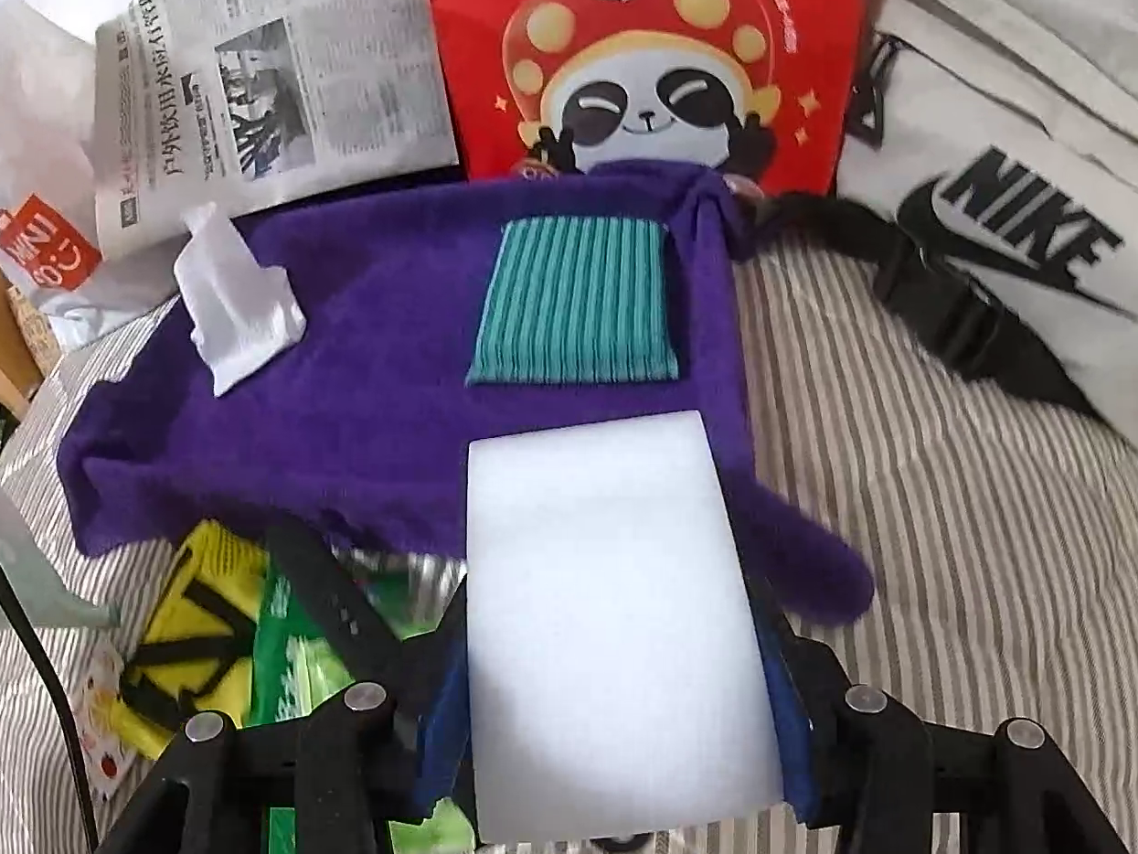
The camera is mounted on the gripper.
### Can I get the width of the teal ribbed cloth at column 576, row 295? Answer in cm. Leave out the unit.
8.5

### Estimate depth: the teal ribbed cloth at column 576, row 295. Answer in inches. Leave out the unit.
10.0

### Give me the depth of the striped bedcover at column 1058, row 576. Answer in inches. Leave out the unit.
7.0

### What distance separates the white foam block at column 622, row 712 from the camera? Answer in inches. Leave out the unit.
3.3

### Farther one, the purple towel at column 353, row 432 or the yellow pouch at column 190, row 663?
purple towel

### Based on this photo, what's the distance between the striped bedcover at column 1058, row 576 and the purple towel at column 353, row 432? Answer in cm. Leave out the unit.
31.8

